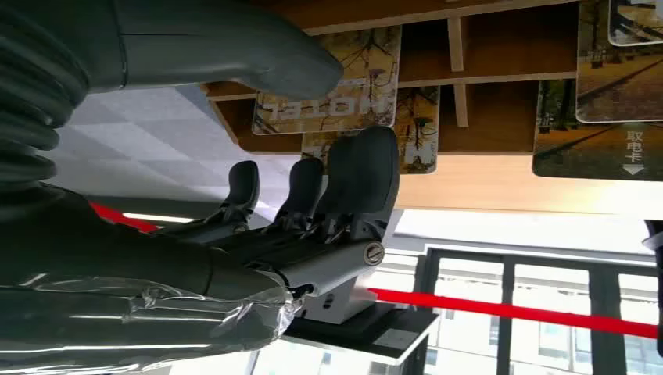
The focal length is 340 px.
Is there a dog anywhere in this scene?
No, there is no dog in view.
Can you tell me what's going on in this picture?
A dark robotic hand reaches toward hotel key cards in a wooden rack, in a bright room with windows that appears upside down.
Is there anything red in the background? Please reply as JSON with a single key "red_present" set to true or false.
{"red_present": true}
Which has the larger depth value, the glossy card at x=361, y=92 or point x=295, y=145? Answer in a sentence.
The farther one is point x=295, y=145.
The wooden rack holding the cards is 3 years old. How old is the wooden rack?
The wooden rack is 3 years old.
